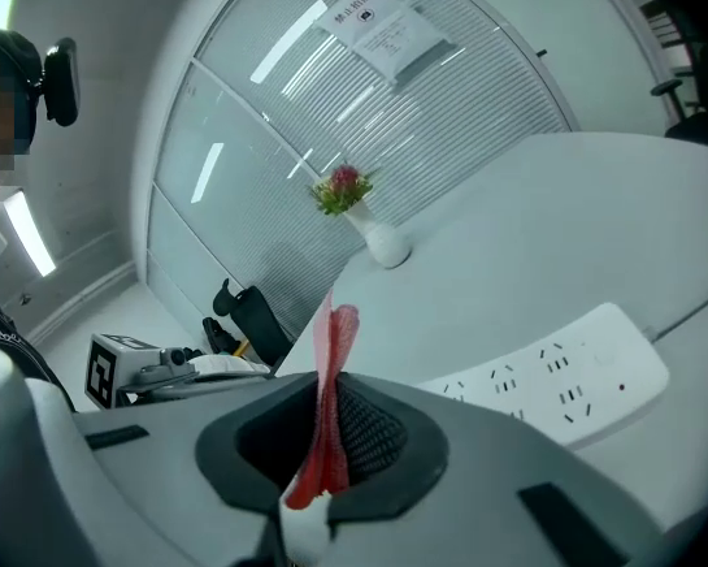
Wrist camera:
Farther one, the cloth located at (338, 341) or the vase located at (385, 245)?
vase
From this vantage point, how far off is the spot at pixel (428, 353)? Use centimetres. Leave out the unit.
25.1
For the log: distance between the cloth located at (338, 341) and the vase located at (385, 245)? Use centimetres. Leave out the unit.
44.1
Check which of the spot at pixel (341, 319) and the spot at pixel (170, 325) is farther from the camera.
spot at pixel (170, 325)
Is it the spot at pixel (248, 185) or the spot at pixel (354, 213) that's closer to the camera?
spot at pixel (354, 213)
